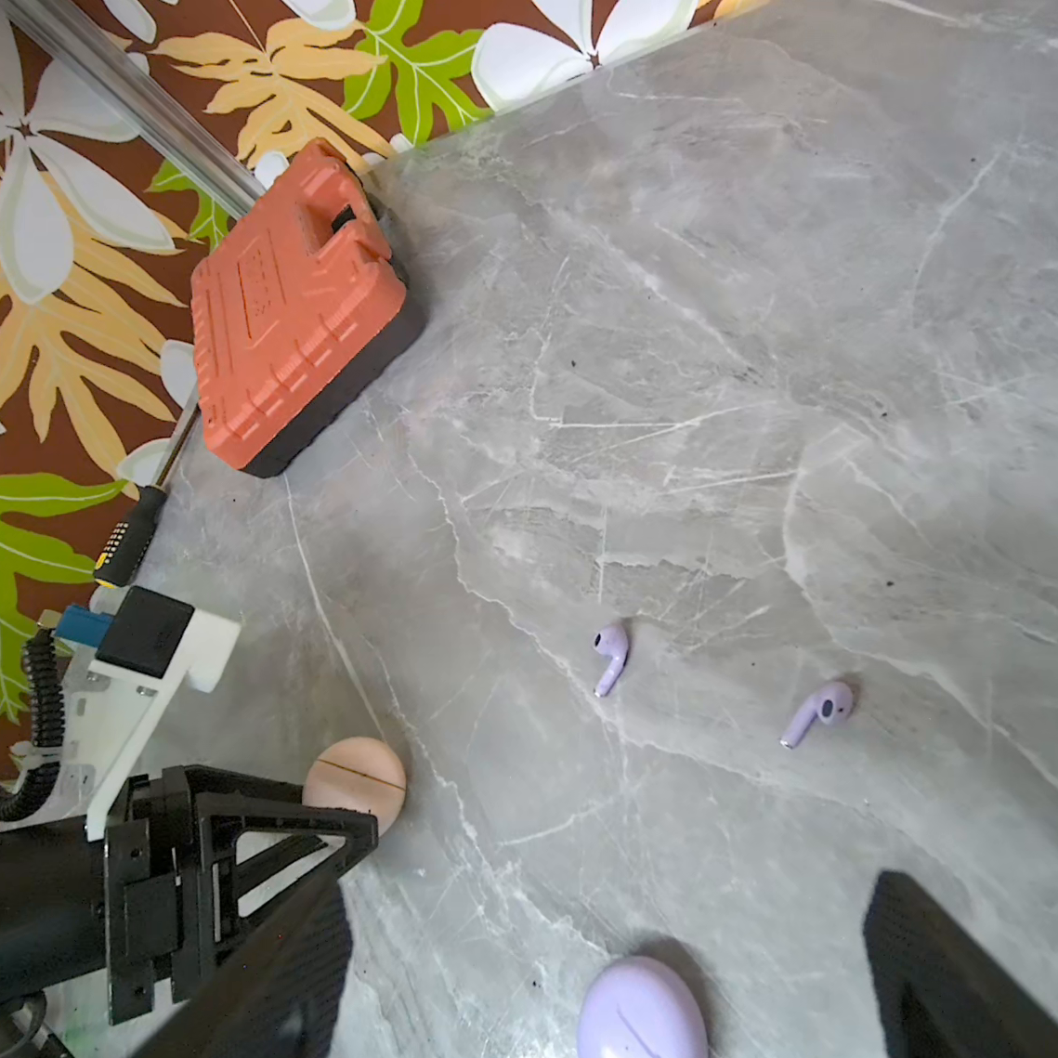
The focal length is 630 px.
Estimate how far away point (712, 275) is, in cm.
35.8
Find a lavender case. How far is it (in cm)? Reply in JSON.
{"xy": [643, 1039], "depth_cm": 22.0}
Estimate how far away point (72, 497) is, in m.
0.632
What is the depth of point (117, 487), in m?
0.665
